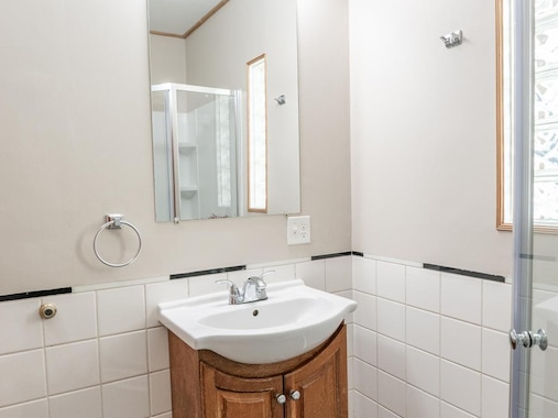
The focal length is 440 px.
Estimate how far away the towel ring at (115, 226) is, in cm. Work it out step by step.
Edge pixels: (117, 213), (117, 269)
Real span ≈ 18.5 cm
Span in the image = 269 − 213 = 56 px
Depth = focal length × real span / span in the image = 440 × 18.5 / 56 = 145.4 cm
